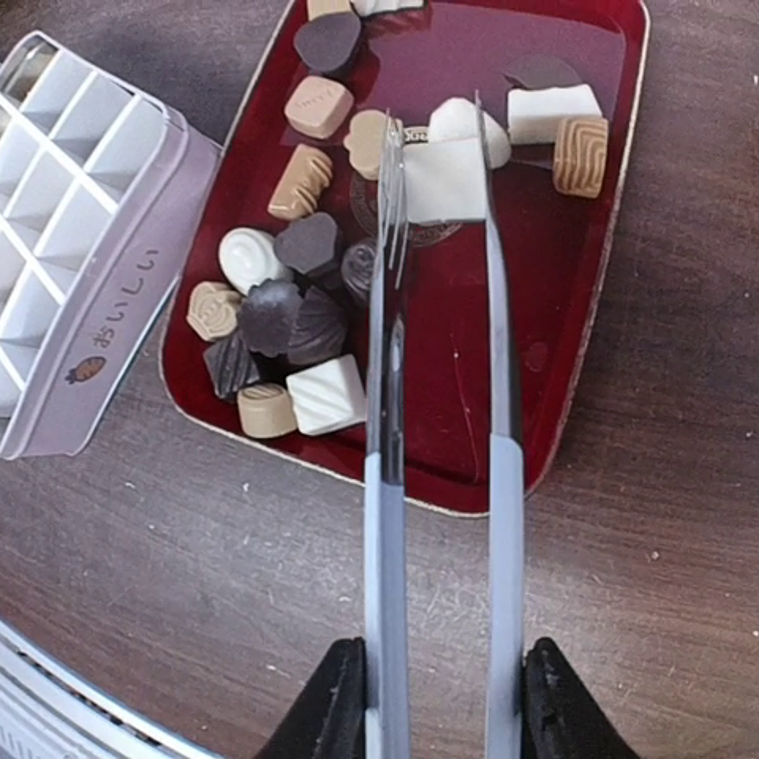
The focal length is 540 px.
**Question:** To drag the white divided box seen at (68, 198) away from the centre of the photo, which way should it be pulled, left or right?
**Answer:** Left

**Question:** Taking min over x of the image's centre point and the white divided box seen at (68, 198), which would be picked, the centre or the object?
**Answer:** The object

